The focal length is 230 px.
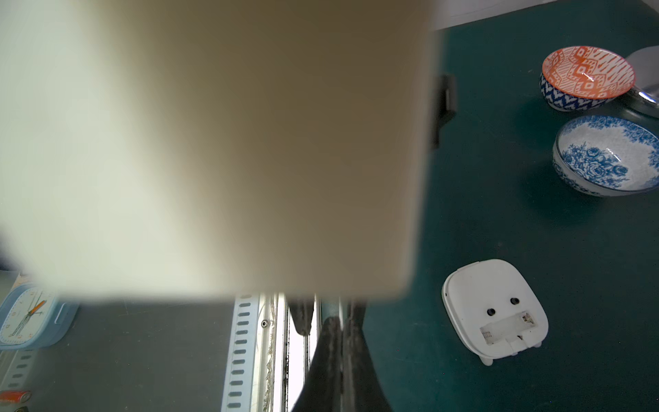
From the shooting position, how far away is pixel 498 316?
0.264 metres

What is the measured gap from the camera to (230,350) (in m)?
0.322

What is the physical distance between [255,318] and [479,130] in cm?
48.6

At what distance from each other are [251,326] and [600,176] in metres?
0.526

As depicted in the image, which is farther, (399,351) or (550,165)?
(550,165)

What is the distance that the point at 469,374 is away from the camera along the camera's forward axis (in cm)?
27.3

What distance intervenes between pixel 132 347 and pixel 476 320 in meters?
0.483

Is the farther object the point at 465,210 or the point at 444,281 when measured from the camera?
the point at 465,210

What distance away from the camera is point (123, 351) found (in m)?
0.348

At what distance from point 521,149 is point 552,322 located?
25.7 centimetres

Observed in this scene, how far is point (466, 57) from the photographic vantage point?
53.0cm

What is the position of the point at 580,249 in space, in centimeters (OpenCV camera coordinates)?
(33.7, 6.0, 31.4)

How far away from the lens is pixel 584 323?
278 millimetres

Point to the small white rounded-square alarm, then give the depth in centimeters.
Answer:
(495, 310), 26.7 centimeters

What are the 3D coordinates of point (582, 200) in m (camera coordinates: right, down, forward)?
(0.371, -0.002, 0.343)

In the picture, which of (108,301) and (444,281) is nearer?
(444,281)

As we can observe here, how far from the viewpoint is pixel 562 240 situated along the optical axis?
0.322 metres

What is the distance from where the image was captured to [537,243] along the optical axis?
0.326 m
